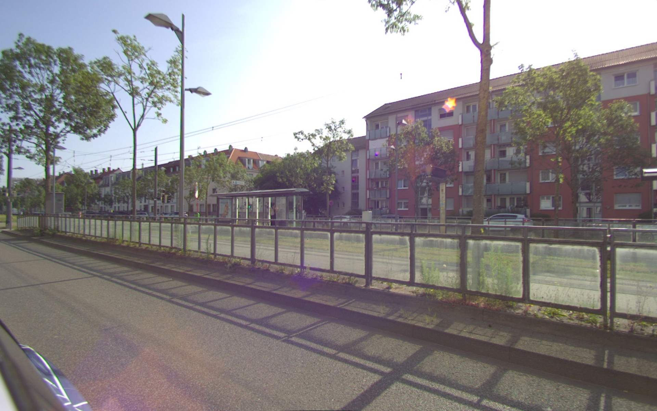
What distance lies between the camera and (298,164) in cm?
3760

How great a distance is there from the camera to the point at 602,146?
65.8ft

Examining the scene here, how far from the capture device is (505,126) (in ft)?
121

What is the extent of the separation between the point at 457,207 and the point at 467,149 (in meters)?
6.60

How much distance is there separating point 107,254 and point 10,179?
26.5m

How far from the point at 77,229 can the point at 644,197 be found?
40447 millimetres

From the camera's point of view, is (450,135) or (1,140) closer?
(1,140)

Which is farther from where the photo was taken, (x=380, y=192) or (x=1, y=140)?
(x=380, y=192)

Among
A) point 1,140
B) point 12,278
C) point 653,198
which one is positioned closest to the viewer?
point 12,278

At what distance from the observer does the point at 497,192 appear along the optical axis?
118ft

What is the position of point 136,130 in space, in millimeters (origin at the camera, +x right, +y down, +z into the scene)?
(-7004, -2683, 12778)

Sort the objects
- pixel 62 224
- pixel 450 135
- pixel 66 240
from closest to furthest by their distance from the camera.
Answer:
pixel 66 240 → pixel 62 224 → pixel 450 135

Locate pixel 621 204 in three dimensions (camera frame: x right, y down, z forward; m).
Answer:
(26.37, 0.04, 30.15)

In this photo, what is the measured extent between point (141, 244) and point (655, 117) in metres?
38.7

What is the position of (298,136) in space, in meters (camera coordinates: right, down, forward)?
(-1.50, -4.07, 20.94)

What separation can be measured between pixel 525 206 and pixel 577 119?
46.4ft

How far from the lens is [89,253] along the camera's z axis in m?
11.5

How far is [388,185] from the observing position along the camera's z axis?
1760 inches

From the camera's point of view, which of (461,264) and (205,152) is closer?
(461,264)

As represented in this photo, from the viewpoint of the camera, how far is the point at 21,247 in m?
14.6

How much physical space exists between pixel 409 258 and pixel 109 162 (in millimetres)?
34244

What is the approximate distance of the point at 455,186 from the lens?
39135 mm

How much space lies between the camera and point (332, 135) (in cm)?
1971
